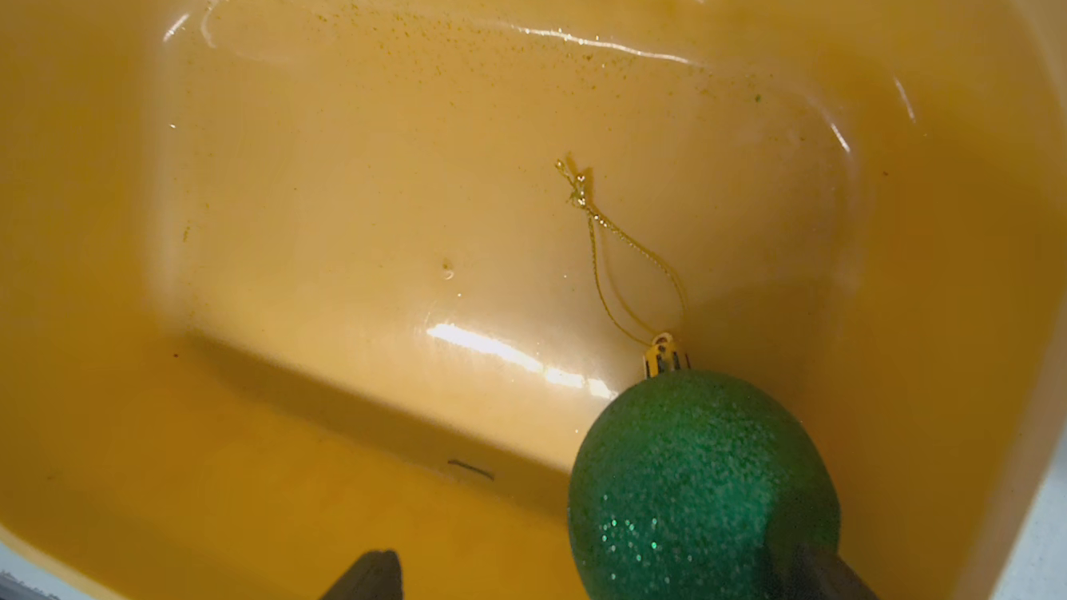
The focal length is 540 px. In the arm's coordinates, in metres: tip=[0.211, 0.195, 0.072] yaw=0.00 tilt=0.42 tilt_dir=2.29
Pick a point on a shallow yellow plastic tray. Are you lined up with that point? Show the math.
Shallow yellow plastic tray: pixel (5, 106)
Where the gripper would land: (585, 546)
Gap right in the picture ≈ -0.157 m
Gap up in the picture ≈ 0.082 m
Picture right, in the arm's axes = (cos(yaw), sin(yaw)) = (cos(0.00), sin(0.00)) = (1.000, 0.000)
Picture up, in the arm's axes = (-sin(yaw), cos(yaw)) = (0.000, 1.000)
Move = gap right * picture right + gap up * picture up = -0.157 * (1.000, 0.000) + 0.082 * (0.000, 1.000) = (-0.157, 0.082) m
Goal = tip + move = (0.211, 0.195) + (-0.157, 0.082) = (0.054, 0.277) m
Length of the move = sqrt((-0.157)^2 + 0.082^2) = 0.177 m
Lined up (within 0.02 m)? 0.177 >= 0.02, so no
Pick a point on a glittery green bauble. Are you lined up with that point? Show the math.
Glittery green bauble: pixel (703, 522)
Where the gripper would land: (585, 546)
Gap right in the picture ≈ 0.021 m
Gap up in the picture ≈ 0.010 m
Picture right, in the arm's axes = (cos(yaw), sin(yaw)) = (cos(0.00), sin(0.00)) = (1.000, 0.000)
Picture up, in the arm's axes = (-sin(yaw), cos(yaw)) = (0.000, 1.000)
Move = gap right * picture right + gap up * picture up = 0.021 * (1.000, 0.000) + 0.010 * (0.000, 1.000) = (0.021, 0.010) m
Goal = tip + move = (0.211, 0.195) + (0.021, 0.010) = (0.232, 0.205) m
Length of the move = sqrt(0.021^2 + 0.010^2) = 0.023 m
Lined up (within 0.02 m)? 0.023 >= 0.02, so no
